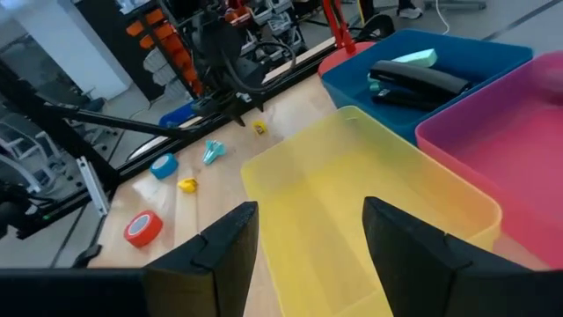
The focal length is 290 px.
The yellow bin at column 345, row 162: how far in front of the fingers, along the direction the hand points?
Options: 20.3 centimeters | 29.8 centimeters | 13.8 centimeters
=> 29.8 centimeters
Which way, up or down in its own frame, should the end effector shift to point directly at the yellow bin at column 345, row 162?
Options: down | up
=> down
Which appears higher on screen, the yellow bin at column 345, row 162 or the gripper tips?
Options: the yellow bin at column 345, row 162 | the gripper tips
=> the yellow bin at column 345, row 162
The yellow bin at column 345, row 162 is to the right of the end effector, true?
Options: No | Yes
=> Yes
